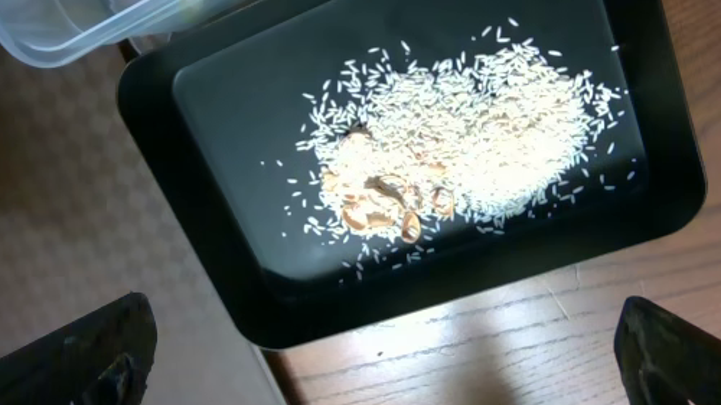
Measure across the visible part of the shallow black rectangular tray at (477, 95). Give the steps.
True size ~ 27.2 cm
Edges: (164, 189), (668, 39)
Size in the image = sqrt((668 - 164)**2 + (189 - 39)**2) = 526 px
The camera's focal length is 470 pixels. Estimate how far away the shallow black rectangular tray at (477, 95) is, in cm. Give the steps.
Distance from the camera = focal length * true size / size in the image = 470 * 27.2 / 526 = 24.3 cm
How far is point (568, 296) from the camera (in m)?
0.299
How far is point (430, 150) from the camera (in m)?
0.275
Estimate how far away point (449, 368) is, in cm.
32.3
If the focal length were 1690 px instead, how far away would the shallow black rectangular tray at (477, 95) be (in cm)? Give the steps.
Distance from the camera = focal length * true size / size in the image = 1690 * 27.2 / 526 = 87.4 cm
